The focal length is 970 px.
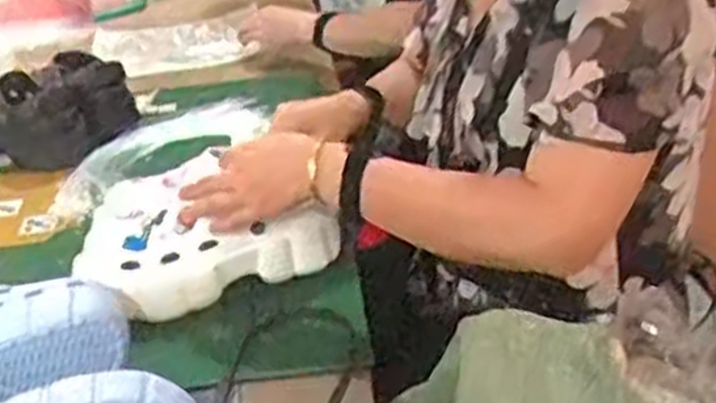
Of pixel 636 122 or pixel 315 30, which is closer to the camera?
pixel 636 122

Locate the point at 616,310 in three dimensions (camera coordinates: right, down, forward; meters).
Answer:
(0.276, 0.116, 1.054)

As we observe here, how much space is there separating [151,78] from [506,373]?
127.5 centimetres

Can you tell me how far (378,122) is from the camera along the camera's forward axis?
3.533 feet

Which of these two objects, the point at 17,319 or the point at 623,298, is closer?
the point at 17,319

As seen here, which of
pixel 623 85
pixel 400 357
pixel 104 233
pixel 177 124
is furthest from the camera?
pixel 177 124

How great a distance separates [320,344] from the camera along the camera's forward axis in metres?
0.91

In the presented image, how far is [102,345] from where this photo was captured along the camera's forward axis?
0.82 meters

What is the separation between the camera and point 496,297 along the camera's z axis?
110.1 centimetres

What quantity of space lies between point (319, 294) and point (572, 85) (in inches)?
12.76

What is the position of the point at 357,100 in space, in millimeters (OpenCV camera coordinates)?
(-1, -110, 1065)

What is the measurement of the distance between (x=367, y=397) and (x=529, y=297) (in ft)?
1.01

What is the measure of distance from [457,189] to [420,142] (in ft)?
0.71

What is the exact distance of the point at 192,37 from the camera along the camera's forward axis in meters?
1.97

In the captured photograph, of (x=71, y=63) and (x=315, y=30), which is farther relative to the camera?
(x=315, y=30)

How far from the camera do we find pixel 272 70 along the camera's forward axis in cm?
177.7

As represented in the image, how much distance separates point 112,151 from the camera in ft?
4.54

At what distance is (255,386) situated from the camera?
0.88m

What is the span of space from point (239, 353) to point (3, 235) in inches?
18.31

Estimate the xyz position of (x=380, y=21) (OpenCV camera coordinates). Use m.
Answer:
(0.040, -0.313, 1.699)

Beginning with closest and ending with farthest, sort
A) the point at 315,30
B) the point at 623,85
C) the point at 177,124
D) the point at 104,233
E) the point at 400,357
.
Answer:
1. the point at 623,85
2. the point at 104,233
3. the point at 400,357
4. the point at 177,124
5. the point at 315,30

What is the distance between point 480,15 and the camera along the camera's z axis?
3.428 ft

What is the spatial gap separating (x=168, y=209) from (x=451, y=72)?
0.34m
